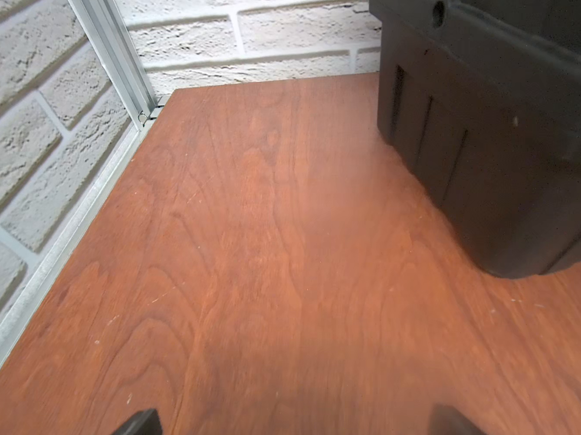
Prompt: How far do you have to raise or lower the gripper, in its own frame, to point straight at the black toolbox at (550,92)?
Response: up: 0.089 m

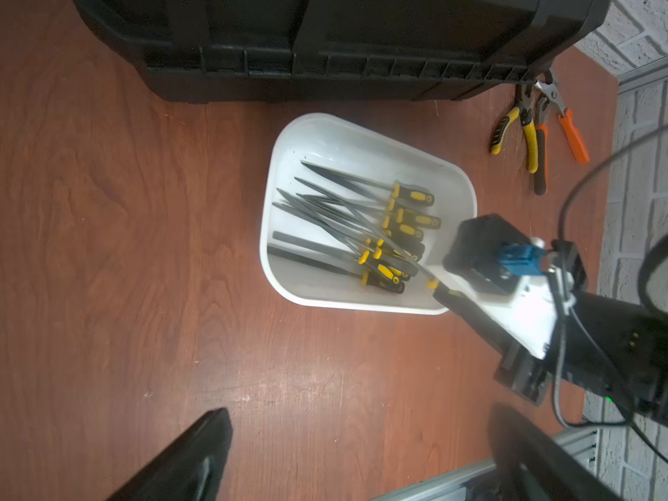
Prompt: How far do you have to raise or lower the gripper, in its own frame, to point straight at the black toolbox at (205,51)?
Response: up: 0.116 m

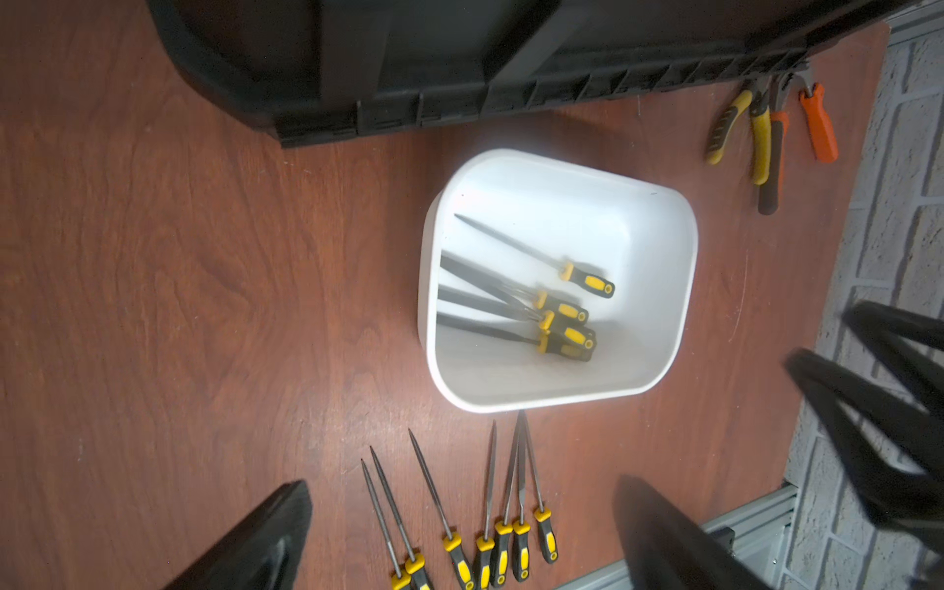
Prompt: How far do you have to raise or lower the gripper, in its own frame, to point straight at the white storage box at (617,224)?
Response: up: 0.004 m

